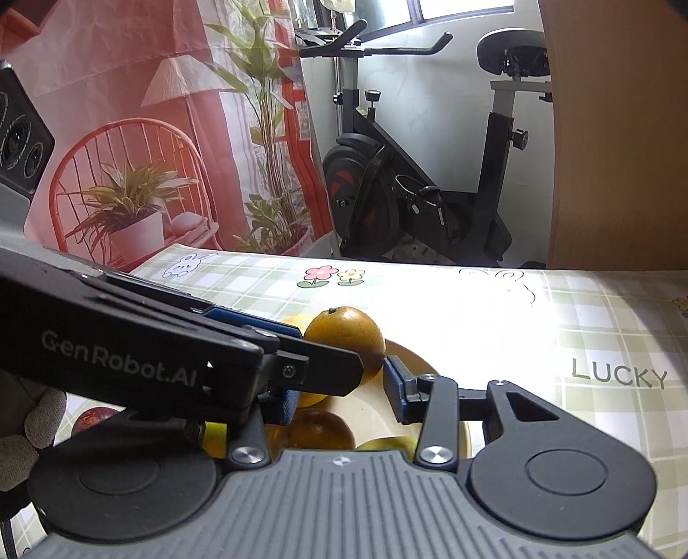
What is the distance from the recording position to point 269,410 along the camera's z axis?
0.093m

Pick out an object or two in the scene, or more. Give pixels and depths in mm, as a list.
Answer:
- bowl (424, 366): 188 mm

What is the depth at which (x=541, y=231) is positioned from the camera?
3.150 feet

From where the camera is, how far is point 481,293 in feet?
0.930

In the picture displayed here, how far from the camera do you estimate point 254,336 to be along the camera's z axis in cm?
8.7

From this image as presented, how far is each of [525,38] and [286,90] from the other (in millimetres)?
753

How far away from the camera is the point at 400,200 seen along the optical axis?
1066 millimetres

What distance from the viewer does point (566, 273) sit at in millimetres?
287

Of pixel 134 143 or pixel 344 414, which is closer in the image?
pixel 344 414

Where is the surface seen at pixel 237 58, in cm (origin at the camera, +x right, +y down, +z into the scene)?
(-29.2, -63.2, 70.6)

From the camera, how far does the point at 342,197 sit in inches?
49.05

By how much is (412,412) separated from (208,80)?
0.878 metres

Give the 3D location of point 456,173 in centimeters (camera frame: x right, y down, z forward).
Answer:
(43.5, -41.5, 111.1)

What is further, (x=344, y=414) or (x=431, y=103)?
(x=431, y=103)

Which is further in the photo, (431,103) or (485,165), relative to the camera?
(431,103)

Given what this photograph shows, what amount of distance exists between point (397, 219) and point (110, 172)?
35.15 inches

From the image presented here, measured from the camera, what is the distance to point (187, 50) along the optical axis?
585 mm

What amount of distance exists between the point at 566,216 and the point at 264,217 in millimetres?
810
